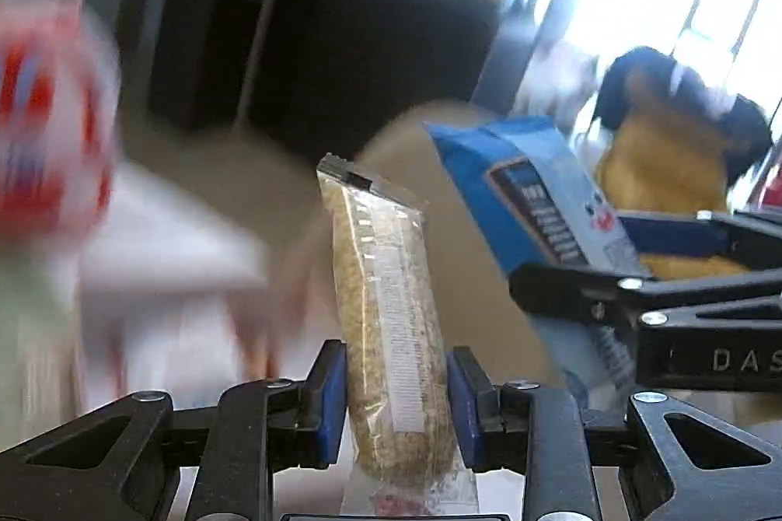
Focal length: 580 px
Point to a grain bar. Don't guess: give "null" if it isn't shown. (387, 326)
